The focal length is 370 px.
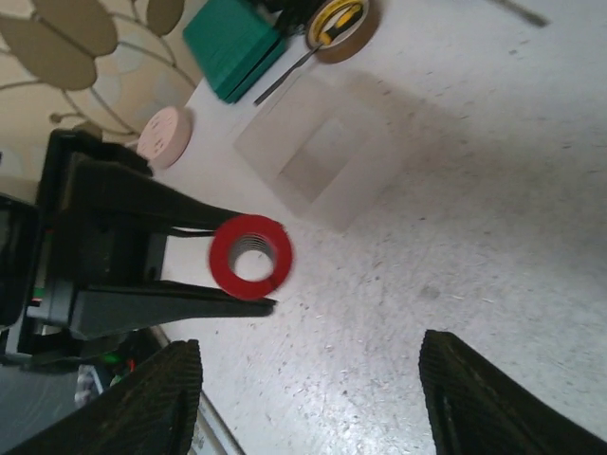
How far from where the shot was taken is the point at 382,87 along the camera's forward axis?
0.397m

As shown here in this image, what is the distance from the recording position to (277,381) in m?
0.347

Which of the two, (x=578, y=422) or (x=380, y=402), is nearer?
(x=578, y=422)

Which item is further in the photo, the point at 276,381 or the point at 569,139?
the point at 276,381

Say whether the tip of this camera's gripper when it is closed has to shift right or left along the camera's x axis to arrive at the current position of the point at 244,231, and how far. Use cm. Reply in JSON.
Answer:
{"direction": "left", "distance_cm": 2.2}

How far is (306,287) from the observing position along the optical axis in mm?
364

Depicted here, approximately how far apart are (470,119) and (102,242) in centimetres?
30.9

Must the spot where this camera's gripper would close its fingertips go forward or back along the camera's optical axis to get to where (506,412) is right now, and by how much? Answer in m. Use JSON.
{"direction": "back", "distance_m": 0.040}

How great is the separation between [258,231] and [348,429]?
233 millimetres

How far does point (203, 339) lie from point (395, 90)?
0.346m

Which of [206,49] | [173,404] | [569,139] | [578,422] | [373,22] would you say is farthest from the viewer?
[206,49]

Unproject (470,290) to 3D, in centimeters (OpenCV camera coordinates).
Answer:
(13.0, 4.9, 28.0)

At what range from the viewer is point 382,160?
33.5cm

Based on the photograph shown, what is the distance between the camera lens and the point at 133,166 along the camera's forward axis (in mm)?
193

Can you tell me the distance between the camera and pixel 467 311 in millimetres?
277

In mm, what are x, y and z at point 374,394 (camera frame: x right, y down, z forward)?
(59, 135, 294)

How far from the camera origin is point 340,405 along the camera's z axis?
1.003ft

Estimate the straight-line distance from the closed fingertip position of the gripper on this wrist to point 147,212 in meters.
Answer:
0.098

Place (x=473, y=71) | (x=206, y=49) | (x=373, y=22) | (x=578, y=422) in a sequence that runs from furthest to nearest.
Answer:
1. (x=206, y=49)
2. (x=373, y=22)
3. (x=473, y=71)
4. (x=578, y=422)

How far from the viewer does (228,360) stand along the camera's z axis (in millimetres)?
388

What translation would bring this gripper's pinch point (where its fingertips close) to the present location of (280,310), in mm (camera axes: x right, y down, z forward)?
(-22, 52, 277)

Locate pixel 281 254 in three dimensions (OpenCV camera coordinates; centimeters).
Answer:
(-0.7, 1.1, 13.9)

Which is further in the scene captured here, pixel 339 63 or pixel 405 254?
pixel 339 63

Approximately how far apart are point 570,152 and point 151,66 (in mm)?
634

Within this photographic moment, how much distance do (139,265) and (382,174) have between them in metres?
0.235

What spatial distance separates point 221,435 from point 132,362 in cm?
16.1

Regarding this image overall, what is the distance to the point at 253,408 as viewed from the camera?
35.1 cm
